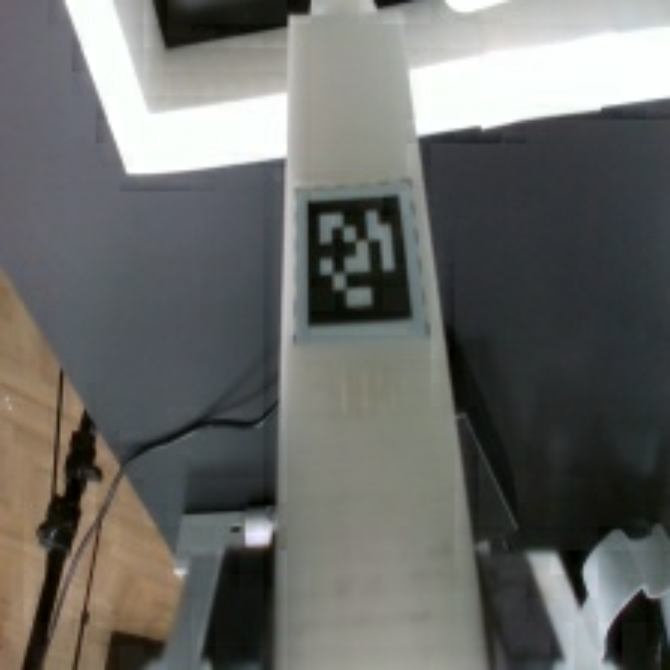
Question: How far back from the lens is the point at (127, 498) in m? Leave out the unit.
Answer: 1.876

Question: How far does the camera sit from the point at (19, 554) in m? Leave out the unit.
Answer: 2.207

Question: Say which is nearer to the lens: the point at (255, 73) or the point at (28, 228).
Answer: point at (255, 73)

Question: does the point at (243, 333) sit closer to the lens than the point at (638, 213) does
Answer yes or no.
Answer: No

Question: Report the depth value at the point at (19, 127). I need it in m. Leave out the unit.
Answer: 0.268

